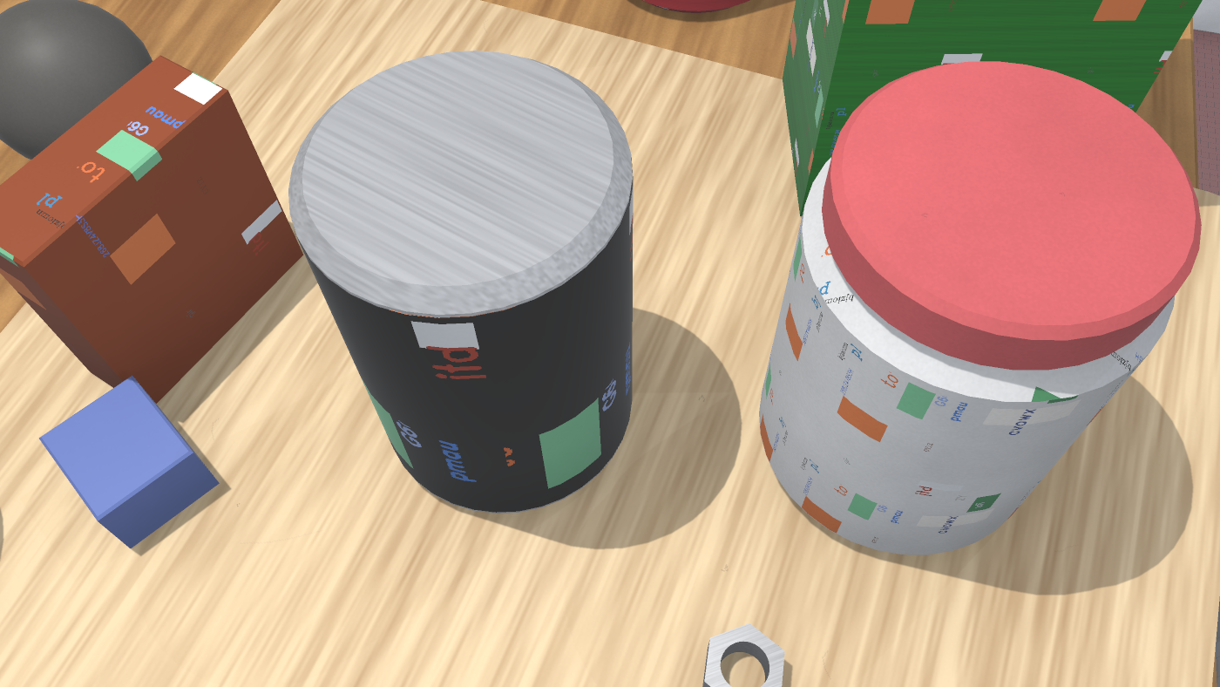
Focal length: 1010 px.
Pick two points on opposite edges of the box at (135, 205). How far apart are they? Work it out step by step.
Real span ≈ 7.8 cm
Edge pixels: (67, 130), (239, 319)
Span in pixels = √((239 − 67)² + (319 − 130)²) = 256 px
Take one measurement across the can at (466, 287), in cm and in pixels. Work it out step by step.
Real span ≈ 7.1 cm
Edge pixels: (346, 343), (632, 212)
Span in pixels = √((632 − 346)² + (343 − 212)²) = 315 px
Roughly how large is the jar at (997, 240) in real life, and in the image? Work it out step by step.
Real span ≈ 12.8 cm
Edge pixels: (840, 535), (1082, 81)
Span in pixels = √((1082 − 840)² + (535 − 81)²) = 514 px
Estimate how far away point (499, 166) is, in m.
0.212
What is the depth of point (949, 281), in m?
0.191
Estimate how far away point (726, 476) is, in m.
0.294
